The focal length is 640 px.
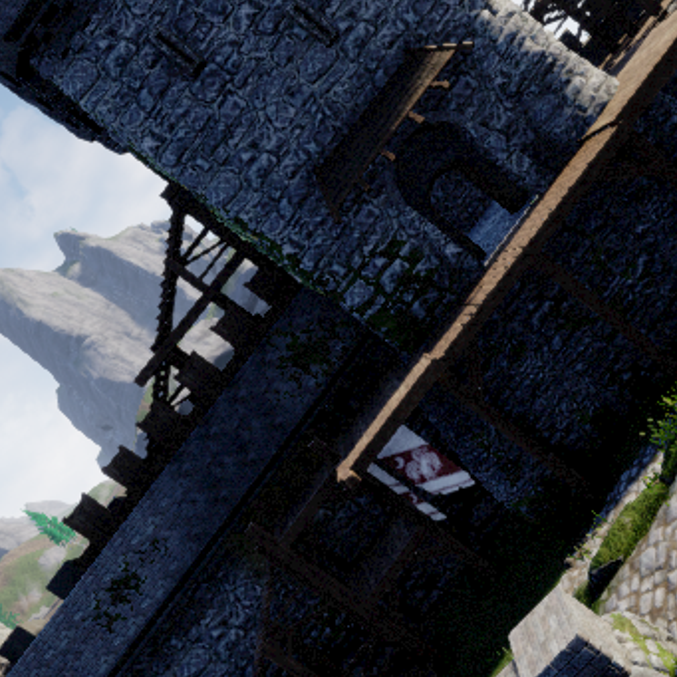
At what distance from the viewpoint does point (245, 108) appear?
18824 millimetres

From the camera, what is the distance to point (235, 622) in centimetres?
2142

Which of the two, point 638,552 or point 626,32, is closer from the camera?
point 638,552

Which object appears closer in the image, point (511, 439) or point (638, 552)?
point (638, 552)

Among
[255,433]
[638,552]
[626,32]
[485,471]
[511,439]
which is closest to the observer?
[638,552]

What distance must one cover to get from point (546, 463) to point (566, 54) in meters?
12.0

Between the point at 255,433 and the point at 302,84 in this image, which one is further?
the point at 255,433

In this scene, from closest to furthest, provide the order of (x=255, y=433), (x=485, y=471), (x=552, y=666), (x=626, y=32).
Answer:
(x=552, y=666)
(x=485, y=471)
(x=255, y=433)
(x=626, y=32)

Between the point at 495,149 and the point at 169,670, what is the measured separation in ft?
65.0

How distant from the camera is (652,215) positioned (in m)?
18.6

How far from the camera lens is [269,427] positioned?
21105 mm

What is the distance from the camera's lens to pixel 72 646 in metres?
20.5

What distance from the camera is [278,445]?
69.1 ft

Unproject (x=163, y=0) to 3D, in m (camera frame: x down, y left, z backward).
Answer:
(-9.49, 4.87, -18.59)

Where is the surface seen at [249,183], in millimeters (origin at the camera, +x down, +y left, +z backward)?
(-4493, 2557, -18937)

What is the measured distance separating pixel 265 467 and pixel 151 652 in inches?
281

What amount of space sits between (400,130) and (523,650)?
49.2 ft

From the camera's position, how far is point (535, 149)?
62.6 ft

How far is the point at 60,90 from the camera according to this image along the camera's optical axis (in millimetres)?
19037

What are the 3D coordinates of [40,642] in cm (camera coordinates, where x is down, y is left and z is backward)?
(977, 949, -2046)

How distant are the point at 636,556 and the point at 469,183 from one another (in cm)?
1896

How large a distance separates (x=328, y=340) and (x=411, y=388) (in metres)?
5.54

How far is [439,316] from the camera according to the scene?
63.3 feet
